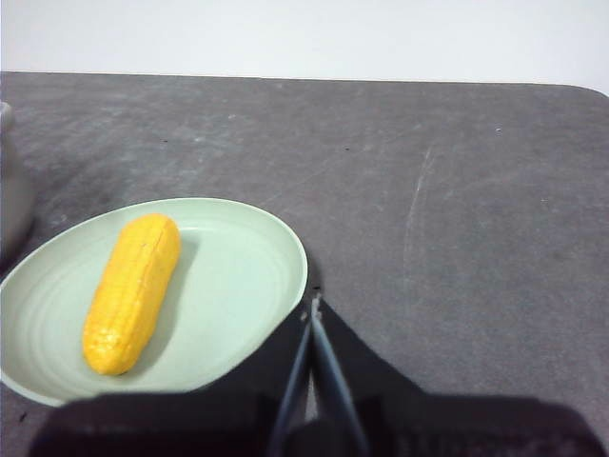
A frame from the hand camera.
the corn width (real) ... 3.7 centimetres.
